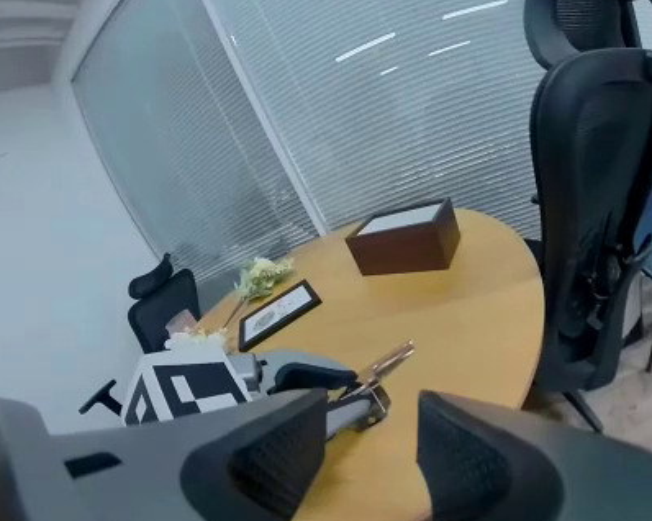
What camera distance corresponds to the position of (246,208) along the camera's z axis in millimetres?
1144

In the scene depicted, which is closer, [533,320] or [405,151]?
[533,320]

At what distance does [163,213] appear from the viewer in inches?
50.99

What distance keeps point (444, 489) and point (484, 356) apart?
0.201m

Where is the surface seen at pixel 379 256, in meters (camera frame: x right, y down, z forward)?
(0.105, -0.008, 0.481)

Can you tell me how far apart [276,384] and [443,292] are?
27.9 centimetres

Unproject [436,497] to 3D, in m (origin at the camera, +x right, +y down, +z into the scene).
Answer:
(0.044, 0.104, 0.074)

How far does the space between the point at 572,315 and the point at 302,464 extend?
1.849 ft

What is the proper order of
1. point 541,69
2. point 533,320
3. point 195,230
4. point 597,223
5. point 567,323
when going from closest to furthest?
point 533,320
point 597,223
point 567,323
point 541,69
point 195,230

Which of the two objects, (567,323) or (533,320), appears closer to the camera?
(533,320)

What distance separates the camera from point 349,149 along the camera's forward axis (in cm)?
89.1

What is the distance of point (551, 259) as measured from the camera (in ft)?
0.834

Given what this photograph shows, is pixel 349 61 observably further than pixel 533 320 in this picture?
Yes

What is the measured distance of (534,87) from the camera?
0.571m

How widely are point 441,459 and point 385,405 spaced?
0.588 ft

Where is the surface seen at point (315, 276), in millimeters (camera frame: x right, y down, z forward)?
(-30, 42, 678)

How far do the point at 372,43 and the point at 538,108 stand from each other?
31.71 inches

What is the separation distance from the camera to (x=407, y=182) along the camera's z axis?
2.884 ft

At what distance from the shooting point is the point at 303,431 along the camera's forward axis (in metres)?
0.089

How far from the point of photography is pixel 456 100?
2.278ft

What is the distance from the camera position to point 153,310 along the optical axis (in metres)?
1.269

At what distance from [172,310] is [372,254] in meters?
1.239

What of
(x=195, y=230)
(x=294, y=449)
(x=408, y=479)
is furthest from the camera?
(x=195, y=230)
